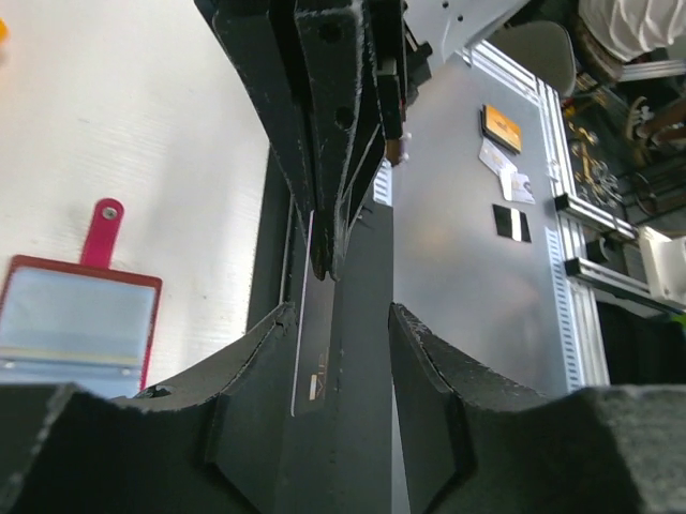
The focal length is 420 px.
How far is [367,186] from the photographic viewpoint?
0.754 ft

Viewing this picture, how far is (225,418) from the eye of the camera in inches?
2.50

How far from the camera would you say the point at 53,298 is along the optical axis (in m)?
0.31

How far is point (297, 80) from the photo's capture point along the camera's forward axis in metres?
0.16

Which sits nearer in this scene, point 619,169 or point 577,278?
point 577,278

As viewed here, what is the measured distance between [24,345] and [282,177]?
0.28m

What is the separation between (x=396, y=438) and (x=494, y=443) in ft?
1.39

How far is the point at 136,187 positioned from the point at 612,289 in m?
0.83

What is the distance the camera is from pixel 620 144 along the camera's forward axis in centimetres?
363.7

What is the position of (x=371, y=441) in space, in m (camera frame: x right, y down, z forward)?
(0.025, 0.179, 0.421)

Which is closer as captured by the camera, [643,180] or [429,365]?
[429,365]

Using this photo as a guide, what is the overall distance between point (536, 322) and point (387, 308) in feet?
0.97

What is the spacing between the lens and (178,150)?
40.2cm

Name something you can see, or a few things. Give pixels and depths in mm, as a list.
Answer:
- holder (75, 321): 310 mm

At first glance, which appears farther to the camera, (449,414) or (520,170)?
(520,170)

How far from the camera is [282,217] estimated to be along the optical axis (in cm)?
44.7

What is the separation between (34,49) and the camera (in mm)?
356

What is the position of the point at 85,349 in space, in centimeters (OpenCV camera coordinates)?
(-19.3, 6.4, 30.8)
